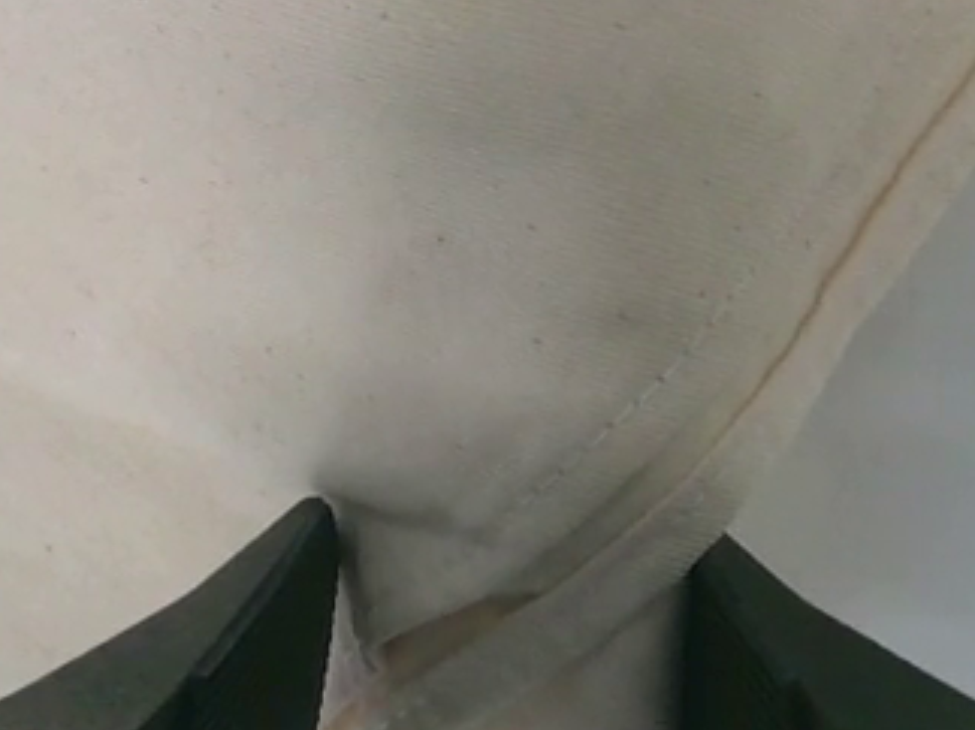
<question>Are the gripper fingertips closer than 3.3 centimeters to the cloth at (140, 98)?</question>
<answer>Nope.</answer>
